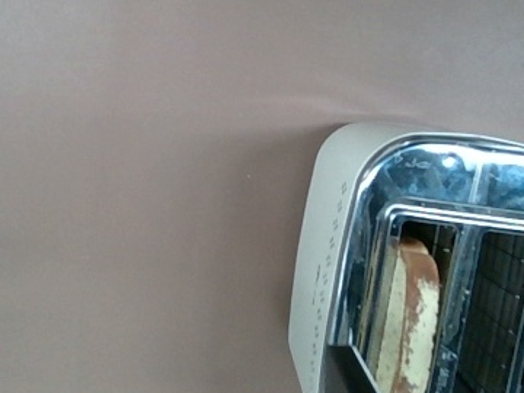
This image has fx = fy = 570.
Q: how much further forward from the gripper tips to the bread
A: About 0.169 metres
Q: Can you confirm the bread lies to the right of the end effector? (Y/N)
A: Y
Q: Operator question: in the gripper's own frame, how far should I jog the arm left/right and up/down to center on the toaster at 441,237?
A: Right 0.170 metres / down 0.020 metres
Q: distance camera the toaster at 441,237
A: About 0.369 metres
